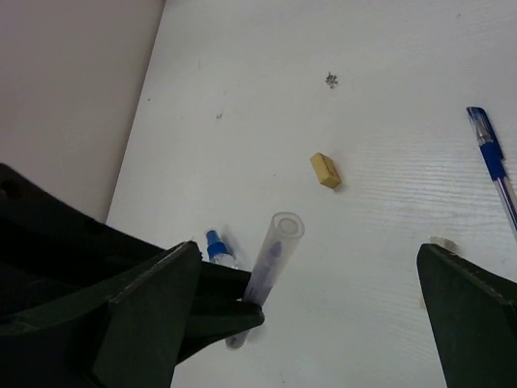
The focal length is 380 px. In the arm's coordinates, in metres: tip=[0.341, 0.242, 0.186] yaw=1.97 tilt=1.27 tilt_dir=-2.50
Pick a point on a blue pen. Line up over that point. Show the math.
Blue pen: at (503, 195)
Where the gripper would land: (462, 288)
Gap right in the picture ≈ 0.039 m
Gap up in the picture ≈ 0.063 m
Picture right, in the arm's axes = (cos(yaw), sin(yaw)) = (cos(1.97), sin(1.97)) = (-0.389, 0.921)
Picture up, in the arm's axes = (-sin(yaw), cos(yaw)) = (-0.921, -0.389)
Move = gap right · picture right + gap up · picture up = 0.039 · (-0.389, 0.921) + 0.063 · (-0.921, -0.389) = (-0.073, 0.011) m
Goal = tip + move = (0.341, 0.242) + (-0.073, 0.011) = (0.268, 0.253) m
Distance to move = √((-0.073)² + 0.011²) = 0.074 m
Lined up already (within 0.02 m)? 0.074 ≥ 0.02, so no
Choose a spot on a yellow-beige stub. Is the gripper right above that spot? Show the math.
Yellow-beige stub: at (325, 170)
Where the gripper would land: (462, 288)
Gap right in the picture ≈ -0.108 m
Gap up in the picture ≈ 0.117 m
Picture right, in the arm's axes = (cos(yaw), sin(yaw)) = (cos(1.97), sin(1.97)) = (-0.389, 0.921)
Picture up, in the arm's axes = (-sin(yaw), cos(yaw)) = (-0.921, -0.389)
Move = gap right · picture right + gap up · picture up = -0.108 · (-0.389, 0.921) + 0.117 · (-0.921, -0.389) = (-0.066, -0.145) m
Goal = tip + move = (0.341, 0.242) + (-0.066, -0.145) = (0.275, 0.097) m
Distance to move = √((-0.066)² + (-0.145)²) = 0.159 m
Lined up (within 0.02 m)? 0.159 ≥ 0.02, so no
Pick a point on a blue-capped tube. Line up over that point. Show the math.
Blue-capped tube: at (218, 247)
Where the gripper would land: (462, 288)
Gap right in the picture ≈ -0.267 m
Gap up in the picture ≈ 0.063 m
Picture right, in the arm's axes = (cos(yaw), sin(yaw)) = (cos(1.97), sin(1.97)) = (-0.389, 0.921)
Picture up, in the arm's axes = (-sin(yaw), cos(yaw)) = (-0.921, -0.389)
Move = gap right · picture right + gap up · picture up = -0.267 · (-0.389, 0.921) + 0.063 · (-0.921, -0.389) = (0.046, -0.270) m
Goal = tip + move = (0.341, 0.242) + (0.046, -0.270) = (0.387, -0.028) m
Distance to move = √(0.046² + (-0.270)²) = 0.274 m
Lined up already (within 0.02 m)? 0.274 ≥ 0.02, so no
